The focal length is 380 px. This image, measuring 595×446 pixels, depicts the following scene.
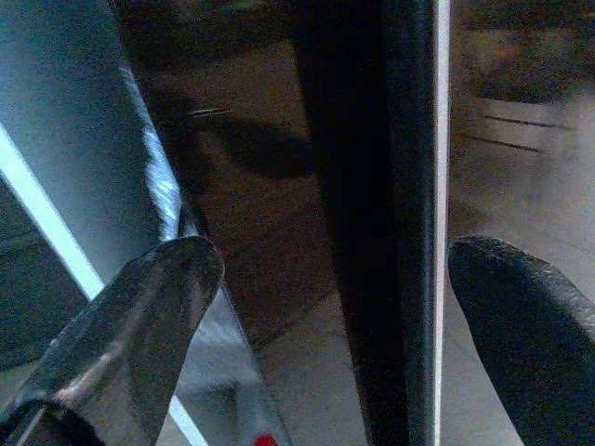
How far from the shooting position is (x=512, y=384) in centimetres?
7.4

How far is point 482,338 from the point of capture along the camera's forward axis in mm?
83

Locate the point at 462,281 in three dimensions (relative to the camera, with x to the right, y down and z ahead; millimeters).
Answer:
(41, 16, 94)

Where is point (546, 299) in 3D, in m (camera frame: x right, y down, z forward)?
(0.046, 0.015, 0.069)

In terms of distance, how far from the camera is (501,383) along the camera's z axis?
3.03 inches

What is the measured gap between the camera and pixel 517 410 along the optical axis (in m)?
0.07

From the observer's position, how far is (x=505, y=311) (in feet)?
0.26

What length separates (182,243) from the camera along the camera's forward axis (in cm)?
8.8

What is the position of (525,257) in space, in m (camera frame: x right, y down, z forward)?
(0.048, 0.008, 0.080)

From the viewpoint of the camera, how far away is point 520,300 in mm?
75

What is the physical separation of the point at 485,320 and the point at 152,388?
7.0 centimetres

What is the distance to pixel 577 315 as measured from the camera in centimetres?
6.4

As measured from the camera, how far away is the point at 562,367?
0.06 meters

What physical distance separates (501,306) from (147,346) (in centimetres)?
7.0
